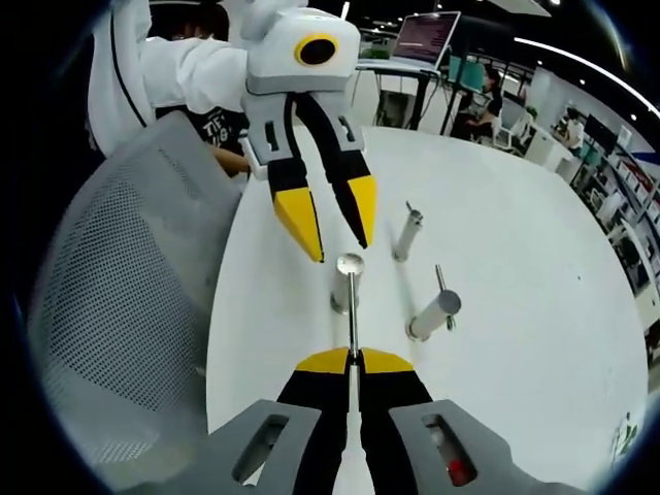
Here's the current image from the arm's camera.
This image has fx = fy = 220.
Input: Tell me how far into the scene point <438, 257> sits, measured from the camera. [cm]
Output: 24.0 cm
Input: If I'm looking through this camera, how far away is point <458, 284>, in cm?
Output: 21.8 cm
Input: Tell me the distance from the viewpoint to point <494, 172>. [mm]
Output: 408 mm
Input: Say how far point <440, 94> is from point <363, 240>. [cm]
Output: 211.2 cm
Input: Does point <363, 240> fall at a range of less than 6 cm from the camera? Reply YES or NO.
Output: NO
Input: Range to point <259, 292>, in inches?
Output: 7.9 in
